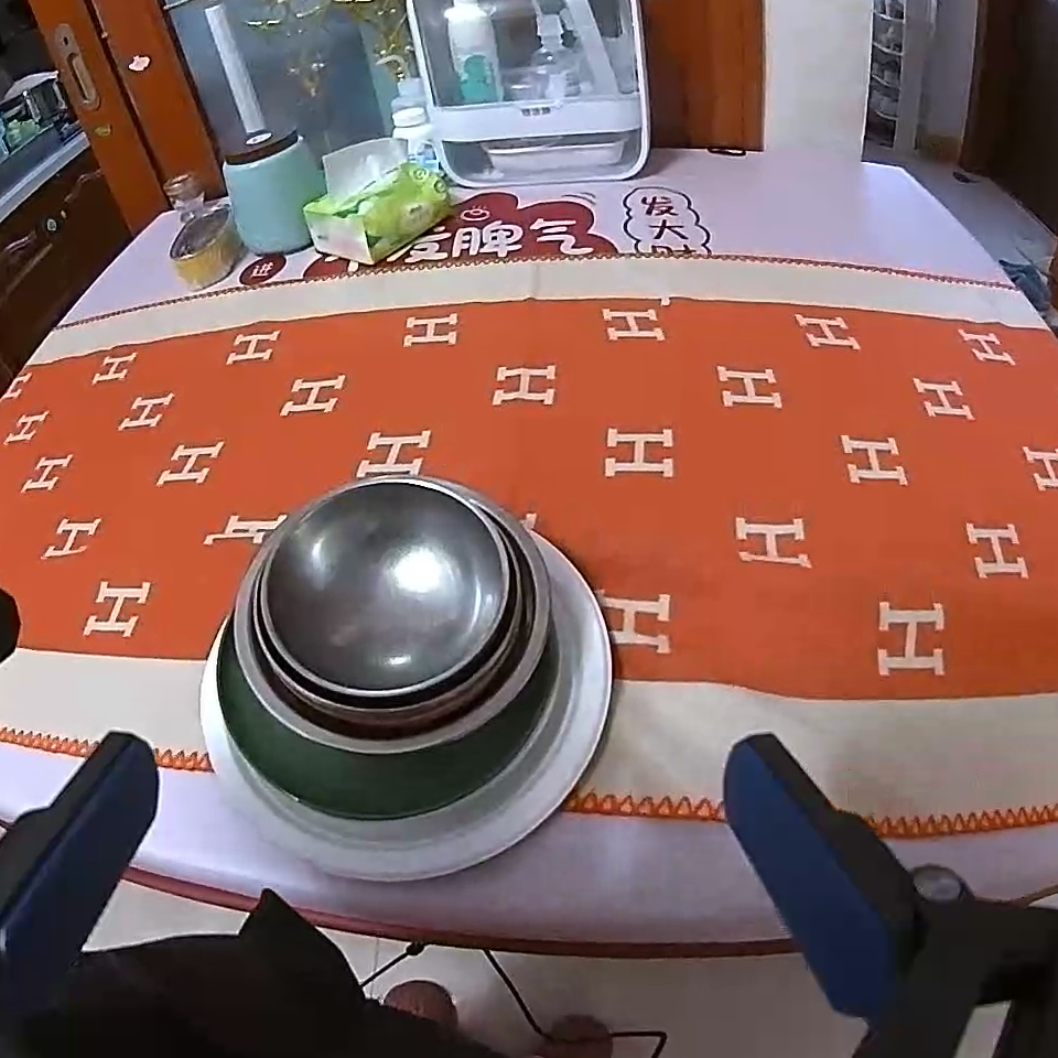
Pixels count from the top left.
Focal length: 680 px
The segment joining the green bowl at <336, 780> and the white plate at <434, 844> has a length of 2 inches.
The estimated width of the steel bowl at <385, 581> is 5 inches.
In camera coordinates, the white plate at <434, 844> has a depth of 12 inches.
